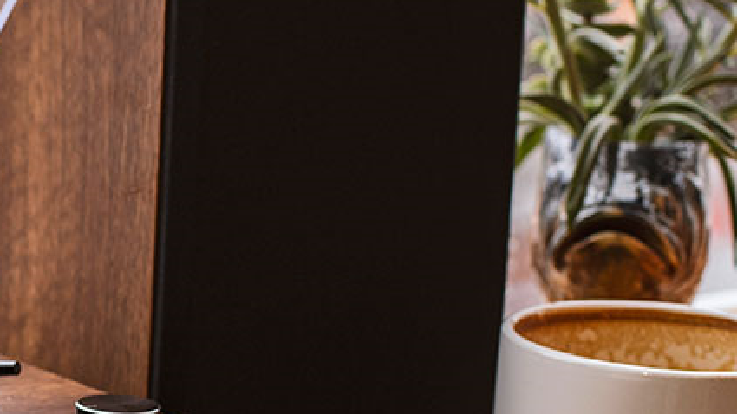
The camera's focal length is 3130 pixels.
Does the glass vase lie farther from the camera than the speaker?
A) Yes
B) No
A

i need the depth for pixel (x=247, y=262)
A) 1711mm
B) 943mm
B

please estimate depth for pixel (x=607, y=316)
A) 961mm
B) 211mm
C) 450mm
A

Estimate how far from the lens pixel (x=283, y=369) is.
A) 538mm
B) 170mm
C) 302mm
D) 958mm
D

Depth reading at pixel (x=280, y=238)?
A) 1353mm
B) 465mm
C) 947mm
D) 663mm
C

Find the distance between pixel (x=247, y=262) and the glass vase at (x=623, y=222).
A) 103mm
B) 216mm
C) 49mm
B

